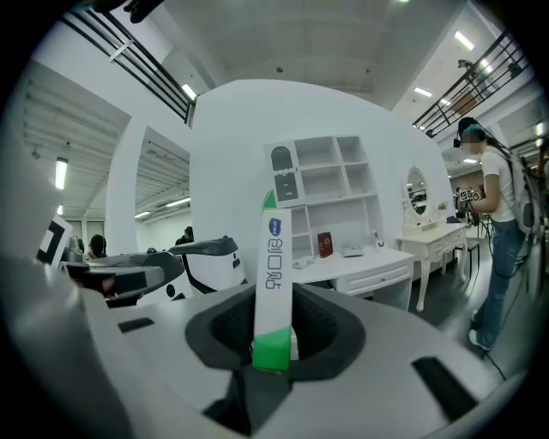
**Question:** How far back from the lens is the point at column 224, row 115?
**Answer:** 5.2 ft.

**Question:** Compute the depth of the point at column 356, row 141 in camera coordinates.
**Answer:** 3.7 ft.

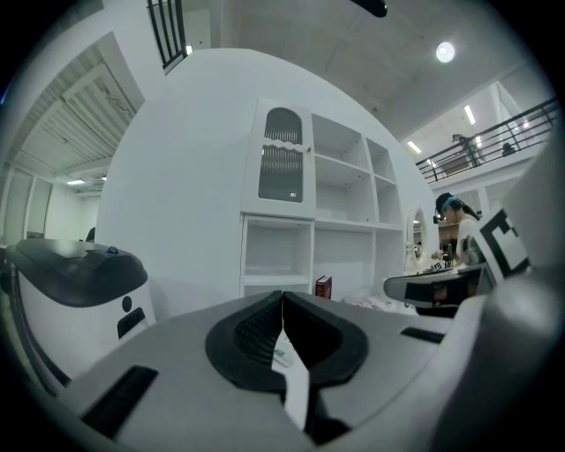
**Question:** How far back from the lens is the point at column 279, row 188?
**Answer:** 1.7 ft.

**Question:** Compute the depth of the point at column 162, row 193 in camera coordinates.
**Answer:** 2.1 ft.

